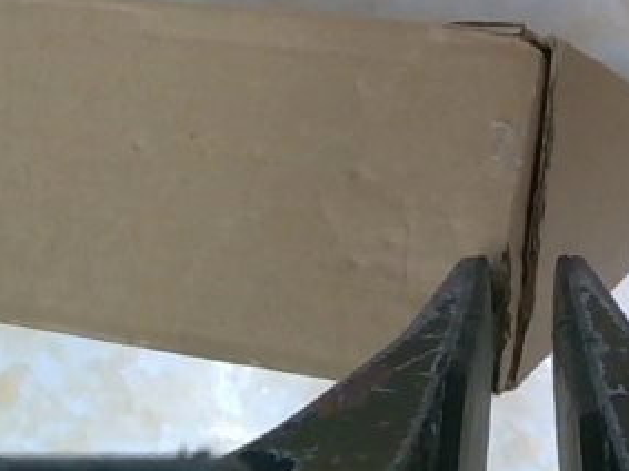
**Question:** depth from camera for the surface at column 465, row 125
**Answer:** Approx. 152 millimeters.

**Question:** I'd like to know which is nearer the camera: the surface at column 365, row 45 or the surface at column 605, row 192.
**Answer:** The surface at column 365, row 45.

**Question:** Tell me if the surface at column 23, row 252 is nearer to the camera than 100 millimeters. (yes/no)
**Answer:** No.

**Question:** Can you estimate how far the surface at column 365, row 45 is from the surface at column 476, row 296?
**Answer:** Approx. 55 millimeters.

